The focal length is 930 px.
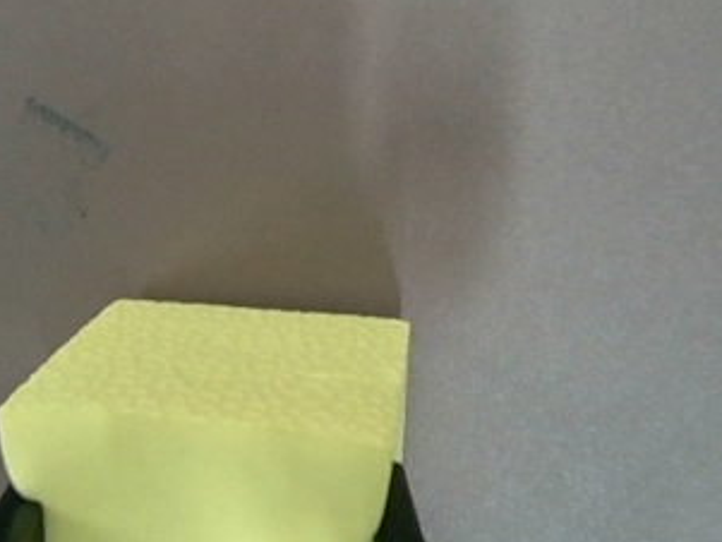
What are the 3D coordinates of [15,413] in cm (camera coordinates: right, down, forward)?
(-4.9, 2.0, 13.0)

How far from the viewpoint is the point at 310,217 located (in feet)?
0.61

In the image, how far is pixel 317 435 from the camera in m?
0.13

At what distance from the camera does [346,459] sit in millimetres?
129

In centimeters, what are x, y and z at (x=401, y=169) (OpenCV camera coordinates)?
(0.8, -2.0, 18.5)

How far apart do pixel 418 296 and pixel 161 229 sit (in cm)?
5.4

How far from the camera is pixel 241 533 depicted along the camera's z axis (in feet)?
0.43

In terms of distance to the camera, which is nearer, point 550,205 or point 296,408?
point 296,408

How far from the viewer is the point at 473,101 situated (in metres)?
0.18

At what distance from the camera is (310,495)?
13.0 cm

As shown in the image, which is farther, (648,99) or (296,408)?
(648,99)

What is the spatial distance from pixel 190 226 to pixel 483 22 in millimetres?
71

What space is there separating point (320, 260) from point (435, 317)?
26mm

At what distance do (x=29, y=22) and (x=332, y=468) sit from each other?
111 mm

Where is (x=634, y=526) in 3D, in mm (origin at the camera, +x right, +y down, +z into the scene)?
(56, 52, 202)

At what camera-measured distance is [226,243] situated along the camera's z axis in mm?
190

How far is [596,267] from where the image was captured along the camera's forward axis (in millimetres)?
189

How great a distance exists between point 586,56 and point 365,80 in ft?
0.14

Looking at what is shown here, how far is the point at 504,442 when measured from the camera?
19.9 centimetres

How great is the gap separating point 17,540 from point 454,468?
0.10m

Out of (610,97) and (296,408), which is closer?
(296,408)
